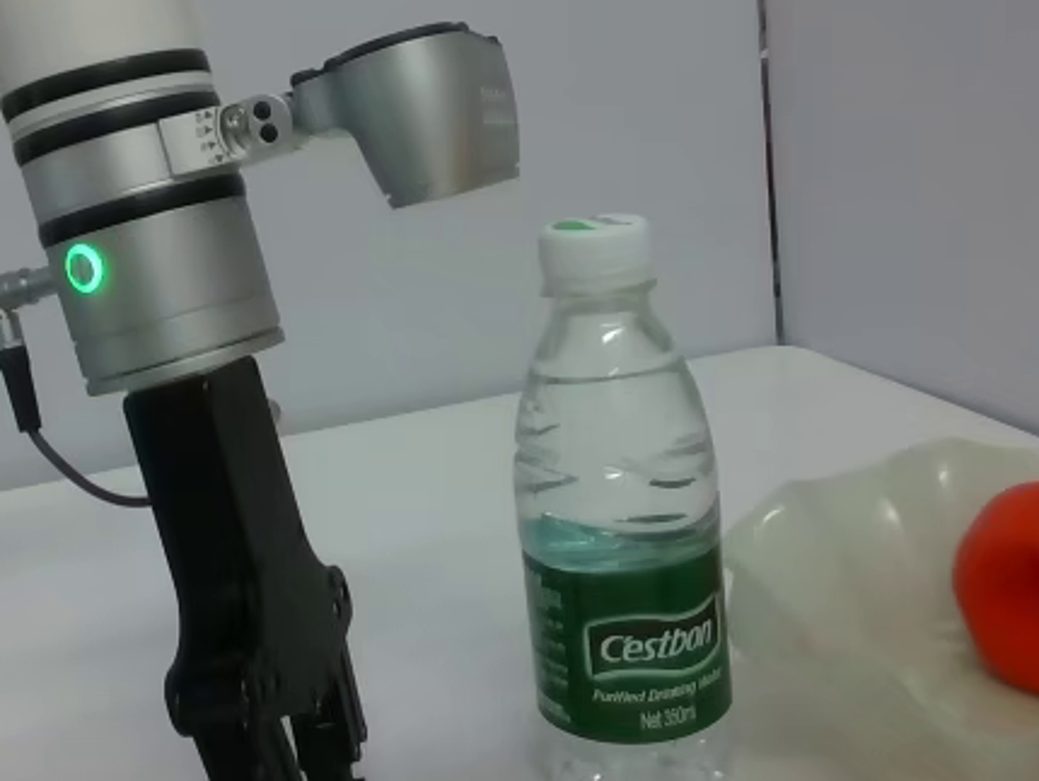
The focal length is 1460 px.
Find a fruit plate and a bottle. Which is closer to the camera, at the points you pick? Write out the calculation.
Fruit plate: at (842, 612), depth ≈ 51.7 cm
Bottle: at (617, 458), depth ≈ 41.7 cm
Compare the depths: 41.7 < 51.7
Answer: bottle
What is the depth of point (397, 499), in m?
0.748
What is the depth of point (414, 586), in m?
0.638
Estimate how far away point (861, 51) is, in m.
0.813
